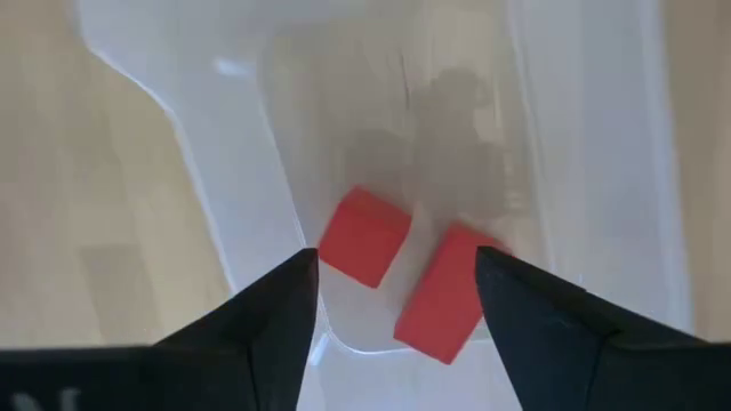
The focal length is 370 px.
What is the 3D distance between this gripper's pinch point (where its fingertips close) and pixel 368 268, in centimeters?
4.7

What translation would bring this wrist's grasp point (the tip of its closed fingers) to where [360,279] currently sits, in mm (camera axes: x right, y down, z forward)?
(-13, 13, 47)

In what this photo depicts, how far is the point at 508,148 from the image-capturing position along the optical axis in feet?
0.53

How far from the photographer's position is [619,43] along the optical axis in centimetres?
14.6

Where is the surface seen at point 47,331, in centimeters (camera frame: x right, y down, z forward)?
(-21.8, 8.7, 24.9)

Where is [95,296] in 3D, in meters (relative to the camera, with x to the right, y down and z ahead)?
(-0.173, 0.058, 0.233)

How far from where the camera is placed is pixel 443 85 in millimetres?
162

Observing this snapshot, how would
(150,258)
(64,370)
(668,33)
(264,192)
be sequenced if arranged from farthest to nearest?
(150,258), (264,192), (668,33), (64,370)

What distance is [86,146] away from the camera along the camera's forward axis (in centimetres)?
20.7

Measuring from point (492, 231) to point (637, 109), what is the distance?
77mm

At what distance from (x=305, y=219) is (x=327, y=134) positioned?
1.79 inches

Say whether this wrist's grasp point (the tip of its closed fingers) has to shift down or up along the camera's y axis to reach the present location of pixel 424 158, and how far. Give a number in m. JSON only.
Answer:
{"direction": "up", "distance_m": 0.040}

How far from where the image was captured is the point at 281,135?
0.599 feet

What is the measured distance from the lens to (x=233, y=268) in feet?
0.68

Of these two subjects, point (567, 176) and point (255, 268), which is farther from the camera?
point (255, 268)

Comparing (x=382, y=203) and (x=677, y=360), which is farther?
(x=382, y=203)

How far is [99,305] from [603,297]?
289 mm

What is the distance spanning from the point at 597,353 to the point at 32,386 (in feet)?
0.24

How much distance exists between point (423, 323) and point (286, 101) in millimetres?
124

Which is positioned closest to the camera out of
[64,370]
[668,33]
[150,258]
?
[64,370]

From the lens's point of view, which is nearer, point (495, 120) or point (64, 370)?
point (64, 370)

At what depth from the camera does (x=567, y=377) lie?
66 millimetres

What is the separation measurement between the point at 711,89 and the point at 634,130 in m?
0.03

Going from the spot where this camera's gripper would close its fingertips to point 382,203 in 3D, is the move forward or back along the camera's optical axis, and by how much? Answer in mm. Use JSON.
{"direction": "forward", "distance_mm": 64}

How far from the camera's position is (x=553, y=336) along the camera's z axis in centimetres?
7.0

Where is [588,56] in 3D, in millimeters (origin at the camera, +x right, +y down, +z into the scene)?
(91, -61, 149)

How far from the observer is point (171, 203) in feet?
0.67
